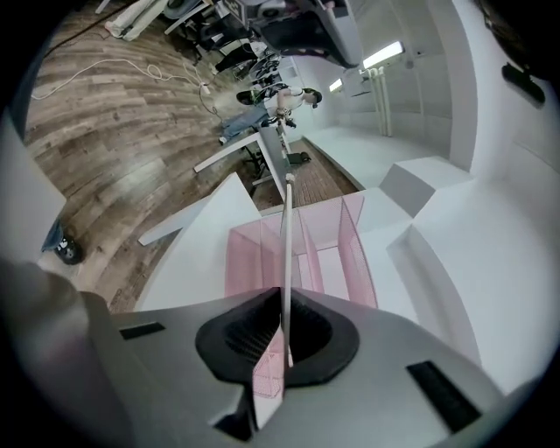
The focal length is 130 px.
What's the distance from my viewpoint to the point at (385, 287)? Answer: The camera is 53.6cm from the point at (385, 287).
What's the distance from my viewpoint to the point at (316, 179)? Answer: The camera is 173.0cm from the point at (316, 179).
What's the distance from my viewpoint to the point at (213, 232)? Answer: The camera is 24.3cm from the point at (213, 232).
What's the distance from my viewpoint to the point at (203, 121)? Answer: The camera is 132.9cm from the point at (203, 121).
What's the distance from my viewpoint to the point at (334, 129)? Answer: The camera is 413.9cm from the point at (334, 129).
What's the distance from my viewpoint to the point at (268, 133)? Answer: The camera is 110.1cm from the point at (268, 133).
